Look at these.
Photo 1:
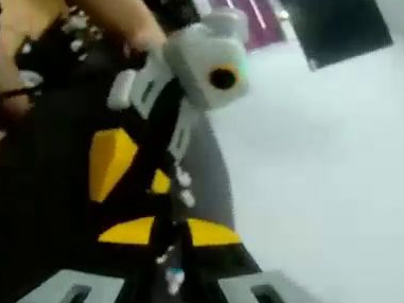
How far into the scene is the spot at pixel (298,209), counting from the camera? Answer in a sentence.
The distance from the camera to the spot at pixel (298,209) is 71.3 centimetres.

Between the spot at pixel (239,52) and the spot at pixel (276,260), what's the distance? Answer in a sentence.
The segment joining the spot at pixel (239,52) and the spot at pixel (276,260) has a length of 65.9 centimetres.

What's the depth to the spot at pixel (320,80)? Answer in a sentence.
From where the picture was taken, the spot at pixel (320,80) is about 109.6 centimetres away.

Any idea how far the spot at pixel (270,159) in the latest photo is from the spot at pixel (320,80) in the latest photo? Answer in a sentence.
The segment joining the spot at pixel (270,159) in the latest photo and the spot at pixel (320,80) in the latest photo has a length of 59.6 centimetres.

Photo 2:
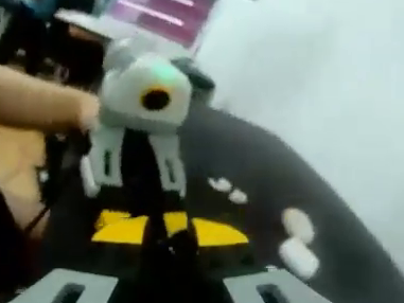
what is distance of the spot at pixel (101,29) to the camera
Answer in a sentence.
From the look of it, the spot at pixel (101,29) is 48.1 centimetres from the camera.

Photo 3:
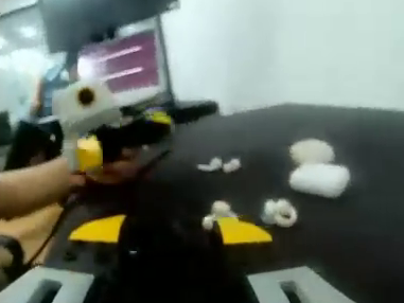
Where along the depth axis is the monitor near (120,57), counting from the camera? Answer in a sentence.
The distance from the camera to the monitor near (120,57) is 72.4 centimetres.

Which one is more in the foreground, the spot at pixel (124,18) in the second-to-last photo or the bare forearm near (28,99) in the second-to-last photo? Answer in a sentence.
Looking at the spot at pixel (124,18) in the second-to-last photo and the bare forearm near (28,99) in the second-to-last photo, the camera sits closer to the bare forearm near (28,99) in the second-to-last photo.

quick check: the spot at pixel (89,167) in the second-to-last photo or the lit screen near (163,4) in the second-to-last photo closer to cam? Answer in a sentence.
For the spot at pixel (89,167) in the second-to-last photo versus the lit screen near (163,4) in the second-to-last photo, closer to the camera is the spot at pixel (89,167) in the second-to-last photo.

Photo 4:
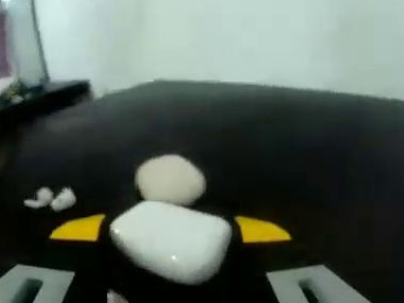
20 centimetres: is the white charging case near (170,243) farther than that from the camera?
nope

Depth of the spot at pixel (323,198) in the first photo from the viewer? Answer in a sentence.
The spot at pixel (323,198) in the first photo lies at roughly 69.4 centimetres from the camera.

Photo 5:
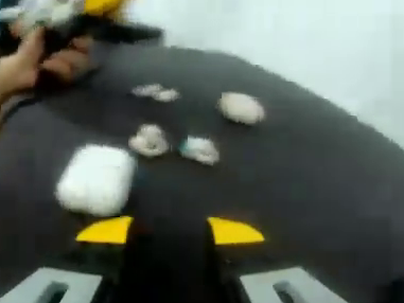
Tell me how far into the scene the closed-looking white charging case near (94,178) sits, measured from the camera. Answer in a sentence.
From where the picture was taken, the closed-looking white charging case near (94,178) is about 12.9 centimetres away.

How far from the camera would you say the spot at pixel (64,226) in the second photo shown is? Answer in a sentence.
The spot at pixel (64,226) in the second photo shown has a depth from the camera of 14.5 centimetres.

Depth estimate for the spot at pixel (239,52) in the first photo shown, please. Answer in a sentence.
The depth of the spot at pixel (239,52) in the first photo shown is 16.5 centimetres.

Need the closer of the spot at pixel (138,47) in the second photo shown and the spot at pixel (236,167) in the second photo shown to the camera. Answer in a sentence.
In the comparison between the spot at pixel (138,47) in the second photo shown and the spot at pixel (236,167) in the second photo shown, the closer to the camera is the spot at pixel (138,47) in the second photo shown.

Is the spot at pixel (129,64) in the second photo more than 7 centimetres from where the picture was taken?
yep

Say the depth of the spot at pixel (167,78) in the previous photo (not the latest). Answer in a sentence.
Seen from the camera, the spot at pixel (167,78) in the previous photo (not the latest) lies at a depth of 70.0 centimetres.

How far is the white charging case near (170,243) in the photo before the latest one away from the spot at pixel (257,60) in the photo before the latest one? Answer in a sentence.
Taking depth into account, the white charging case near (170,243) in the photo before the latest one and the spot at pixel (257,60) in the photo before the latest one are 49.0 centimetres apart.

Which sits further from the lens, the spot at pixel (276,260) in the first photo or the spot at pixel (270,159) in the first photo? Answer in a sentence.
Of the spot at pixel (270,159) in the first photo and the spot at pixel (276,260) in the first photo, the more distant from the viewpoint is the spot at pixel (270,159) in the first photo.

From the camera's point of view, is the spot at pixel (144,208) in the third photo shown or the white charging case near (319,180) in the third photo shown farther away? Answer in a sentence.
Of the two, the white charging case near (319,180) in the third photo shown and the spot at pixel (144,208) in the third photo shown, the farther is the spot at pixel (144,208) in the third photo shown.

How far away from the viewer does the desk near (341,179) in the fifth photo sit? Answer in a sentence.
The estimated depth of the desk near (341,179) in the fifth photo from the camera is 22.4 centimetres.

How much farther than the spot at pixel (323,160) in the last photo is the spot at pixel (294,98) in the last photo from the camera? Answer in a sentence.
The offset in depth of the spot at pixel (294,98) in the last photo relative to the spot at pixel (323,160) in the last photo is 21.2 centimetres.

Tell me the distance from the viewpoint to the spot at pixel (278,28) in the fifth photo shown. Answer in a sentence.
Looking through the camera, the spot at pixel (278,28) in the fifth photo shown is about 62.0 centimetres away.

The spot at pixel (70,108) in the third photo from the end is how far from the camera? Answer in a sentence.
The camera's distance to the spot at pixel (70,108) in the third photo from the end comes out to 22.7 centimetres.

